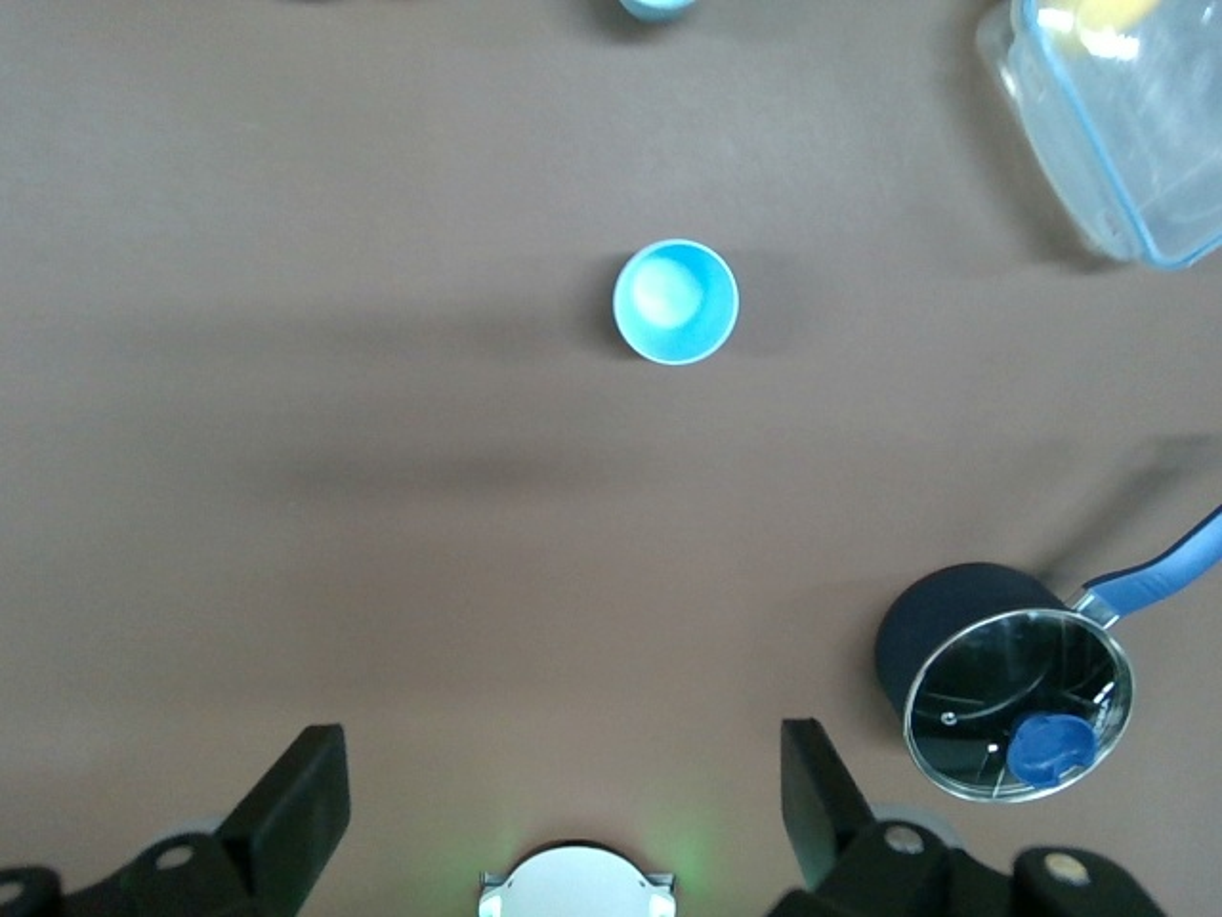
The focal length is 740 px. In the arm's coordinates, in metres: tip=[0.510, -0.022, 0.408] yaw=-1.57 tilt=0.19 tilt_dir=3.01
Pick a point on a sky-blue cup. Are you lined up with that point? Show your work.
Sky-blue cup: at (676, 291)
Where the gripper would land: (608, 376)
Gap right in the picture ≈ 0.049 m
Gap up in the picture ≈ 0.064 m
Picture right, in the arm's axes = (cos(yaw), sin(yaw)) = (cos(-1.57), sin(-1.57)) = (0.001, -1.000)
Picture up, in the arm's axes = (-sin(yaw), cos(yaw)) = (1.000, 0.001)
Move = gap right · picture right + gap up · picture up = 0.049 · (0.001, -1.000) + 0.064 · (1.000, 0.001) = (0.064, -0.049) m
New position = tip + move = (0.510, -0.022) + (0.064, -0.049) = (0.574, -0.071) m
Distance to move = √(0.064² + (-0.049)²) = 0.081 m
Lined up (within 0.02 m)? 0.081 ≥ 0.02, so no
